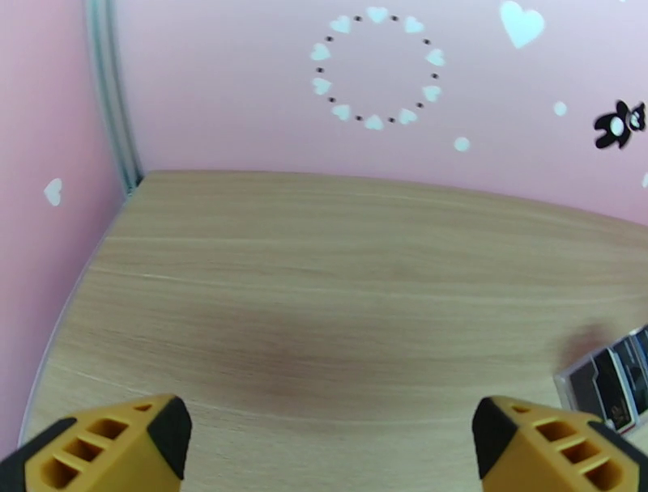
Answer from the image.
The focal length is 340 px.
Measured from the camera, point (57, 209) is 31.8 cm away.
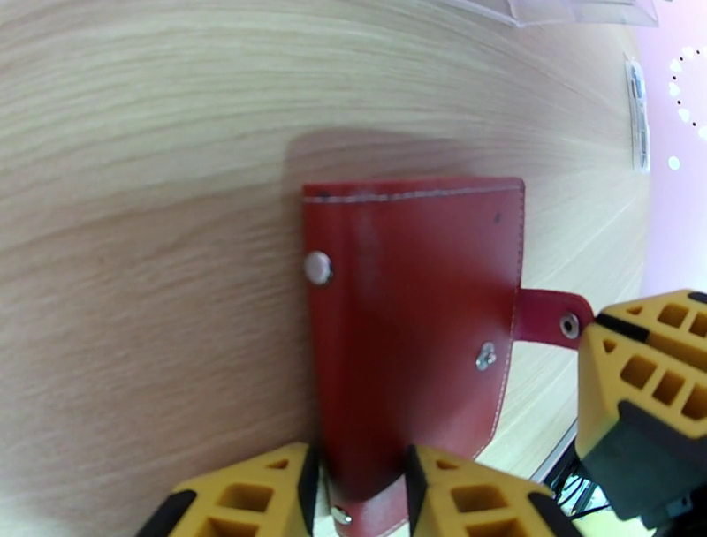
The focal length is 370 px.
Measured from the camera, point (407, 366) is 8.6 cm away.
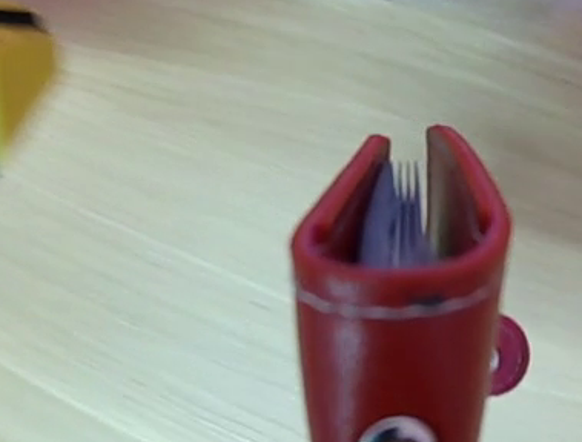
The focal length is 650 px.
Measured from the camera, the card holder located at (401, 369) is 5.0 cm away.
